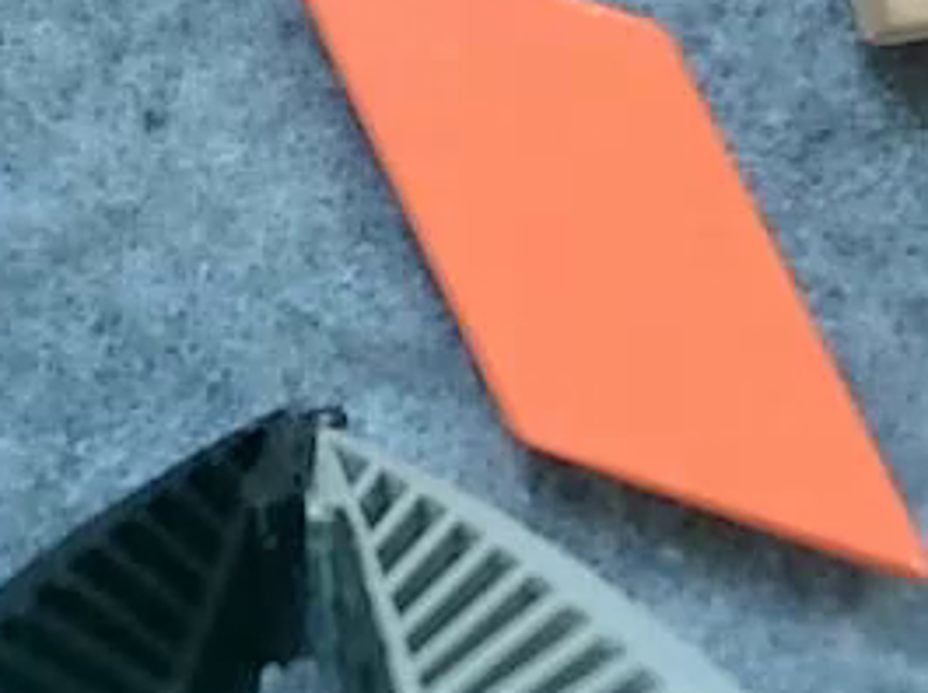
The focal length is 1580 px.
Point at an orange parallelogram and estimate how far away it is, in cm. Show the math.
Position in the image: (600, 229)
Edge pixels: (448, 311), (737, 167)
Size in pixels = √((737 − 448)² + (311 − 167)²) = 323 px
Actual size ≈ 2.5 cm
Distance = focal length × actual size / size in pixels = 1580 × 2.5 / 323 = 12.2 cm
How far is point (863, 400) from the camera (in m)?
0.130
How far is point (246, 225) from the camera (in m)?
0.133
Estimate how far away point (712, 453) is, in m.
0.121
